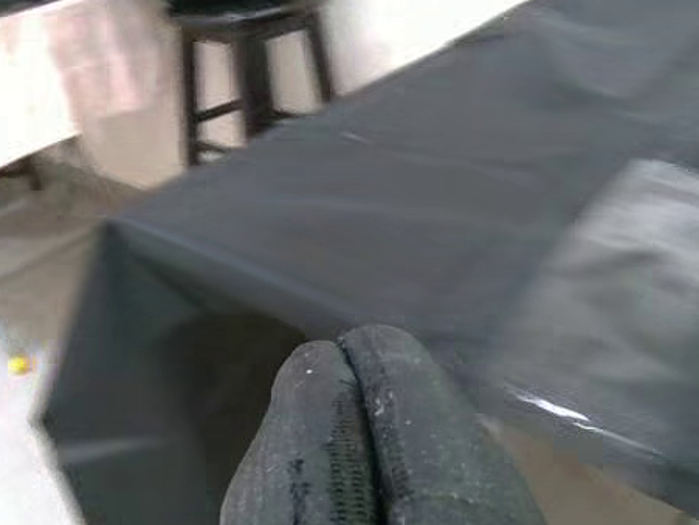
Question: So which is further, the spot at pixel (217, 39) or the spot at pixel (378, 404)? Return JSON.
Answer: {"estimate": "spot at pixel (217, 39)"}

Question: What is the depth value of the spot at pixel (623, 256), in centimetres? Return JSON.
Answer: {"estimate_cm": 27.2}

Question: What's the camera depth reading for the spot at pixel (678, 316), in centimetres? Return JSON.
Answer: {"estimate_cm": 23.9}

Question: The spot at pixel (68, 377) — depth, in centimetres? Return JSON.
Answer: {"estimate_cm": 38.5}

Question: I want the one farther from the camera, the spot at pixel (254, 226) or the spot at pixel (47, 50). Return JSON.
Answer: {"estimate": "spot at pixel (47, 50)"}

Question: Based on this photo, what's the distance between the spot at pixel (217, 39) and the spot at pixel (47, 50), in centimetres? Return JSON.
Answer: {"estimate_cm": 30.1}

